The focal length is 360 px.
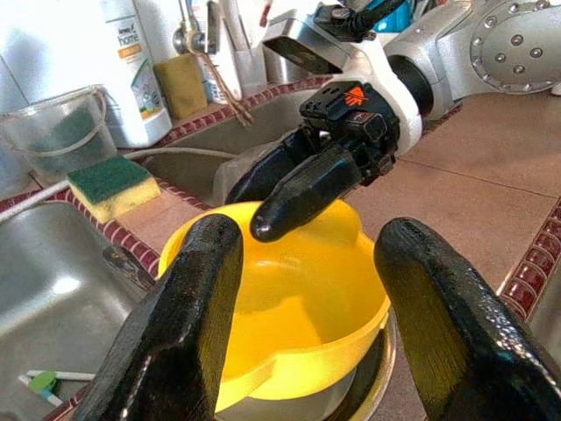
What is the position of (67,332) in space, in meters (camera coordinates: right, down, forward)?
(-0.271, 0.157, 0.443)

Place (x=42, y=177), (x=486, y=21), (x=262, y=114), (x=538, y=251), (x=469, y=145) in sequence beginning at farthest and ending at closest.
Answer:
1. (x=262, y=114)
2. (x=42, y=177)
3. (x=469, y=145)
4. (x=538, y=251)
5. (x=486, y=21)

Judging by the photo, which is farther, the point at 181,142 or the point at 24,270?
the point at 181,142

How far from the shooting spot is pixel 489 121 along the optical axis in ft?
1.395

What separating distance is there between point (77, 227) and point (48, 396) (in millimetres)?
187

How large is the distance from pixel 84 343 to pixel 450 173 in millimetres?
457

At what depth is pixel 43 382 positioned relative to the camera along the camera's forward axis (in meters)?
0.392

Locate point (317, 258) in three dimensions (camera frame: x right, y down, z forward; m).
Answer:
(0.022, 0.032, 0.230)

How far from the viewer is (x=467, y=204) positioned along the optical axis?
0.975ft

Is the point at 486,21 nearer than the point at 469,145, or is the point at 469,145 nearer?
the point at 486,21

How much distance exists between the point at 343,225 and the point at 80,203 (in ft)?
1.060

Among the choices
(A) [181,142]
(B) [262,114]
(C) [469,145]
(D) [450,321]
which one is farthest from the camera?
(B) [262,114]

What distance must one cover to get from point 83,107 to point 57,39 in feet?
0.432

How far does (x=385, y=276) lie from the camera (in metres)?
0.101

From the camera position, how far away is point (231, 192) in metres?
0.241

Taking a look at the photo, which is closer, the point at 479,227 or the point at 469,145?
the point at 479,227

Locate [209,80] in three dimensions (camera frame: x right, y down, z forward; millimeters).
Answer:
(-129, -222, 615)

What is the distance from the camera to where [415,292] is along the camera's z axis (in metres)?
0.080

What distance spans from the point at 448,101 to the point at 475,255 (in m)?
0.108

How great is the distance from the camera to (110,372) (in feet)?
0.186

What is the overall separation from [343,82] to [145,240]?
22.1cm

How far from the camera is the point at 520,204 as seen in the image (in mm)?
288

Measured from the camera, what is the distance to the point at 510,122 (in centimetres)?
41.6
